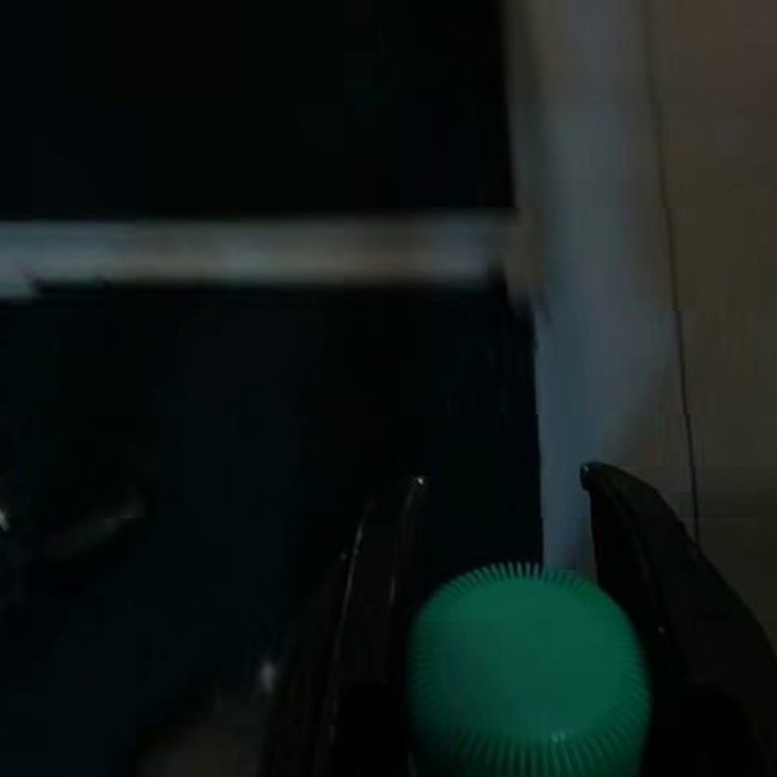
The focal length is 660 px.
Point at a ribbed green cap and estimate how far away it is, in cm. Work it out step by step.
Location: (528, 675)
Endpoints: (408, 670), (646, 670)
Apparent size = 646 - 408 = 238 px
True size ≈ 2.6 cm
Depth = focal length * true size / apparent size = 660 * 2.6 / 238 = 7.2 cm
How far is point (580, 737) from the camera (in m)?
0.06
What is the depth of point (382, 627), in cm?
7.1
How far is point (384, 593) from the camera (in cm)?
7.5
